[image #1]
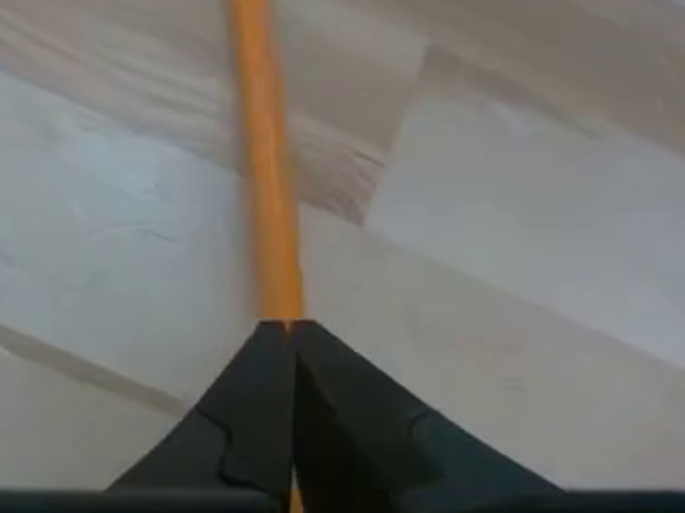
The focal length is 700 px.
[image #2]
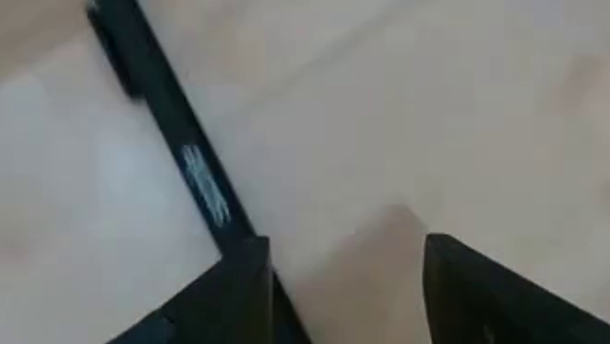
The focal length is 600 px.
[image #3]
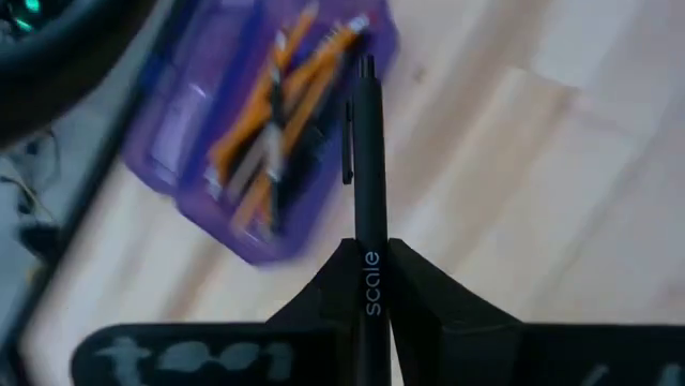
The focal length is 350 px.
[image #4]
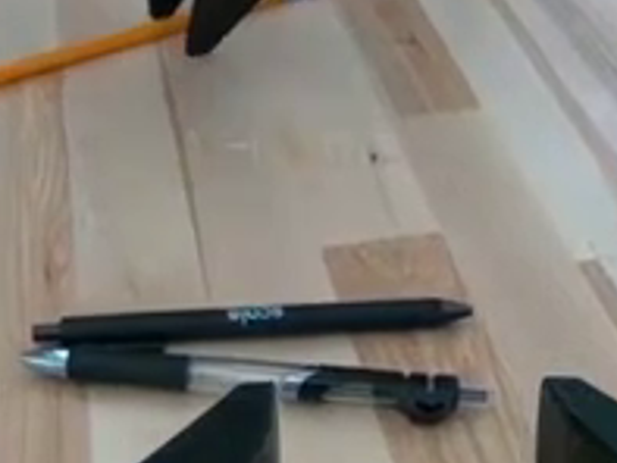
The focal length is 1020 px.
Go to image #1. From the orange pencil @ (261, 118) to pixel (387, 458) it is 8 centimeters.
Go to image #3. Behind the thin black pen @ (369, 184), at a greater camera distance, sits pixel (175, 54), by 28 centimeters.
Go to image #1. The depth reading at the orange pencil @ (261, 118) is 14 centimeters.
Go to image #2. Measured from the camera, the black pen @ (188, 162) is 15 centimeters away.
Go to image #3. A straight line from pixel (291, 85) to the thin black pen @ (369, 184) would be 20 centimeters long.
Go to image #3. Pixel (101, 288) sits 39 centimeters from the camera.
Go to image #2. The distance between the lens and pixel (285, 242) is 15 centimeters.
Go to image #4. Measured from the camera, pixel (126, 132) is 42 centimeters away.
